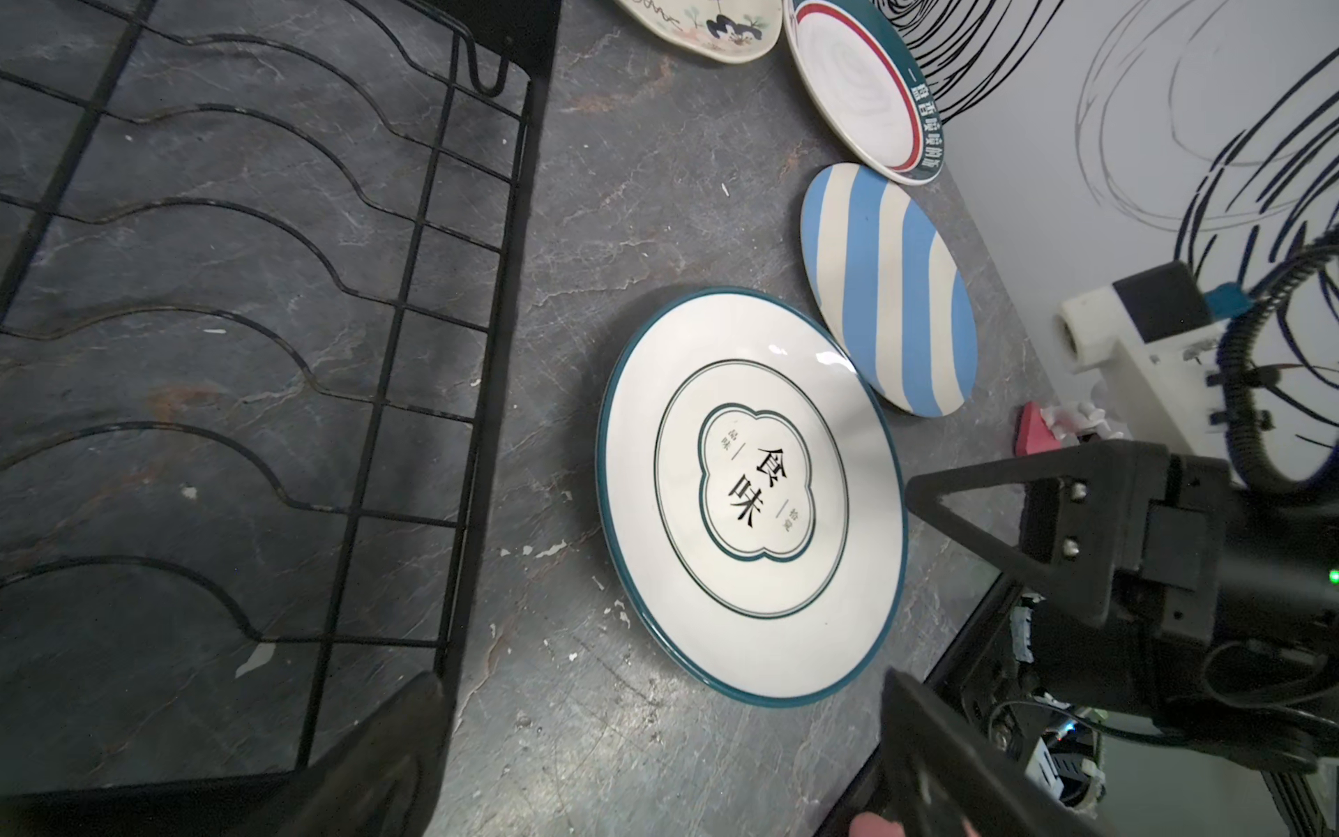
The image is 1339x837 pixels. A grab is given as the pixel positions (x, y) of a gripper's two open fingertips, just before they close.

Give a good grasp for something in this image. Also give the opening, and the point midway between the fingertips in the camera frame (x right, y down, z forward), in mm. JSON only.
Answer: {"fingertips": [[259, 386], [313, 329]], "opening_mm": 26, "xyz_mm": [-134, -23, 167]}

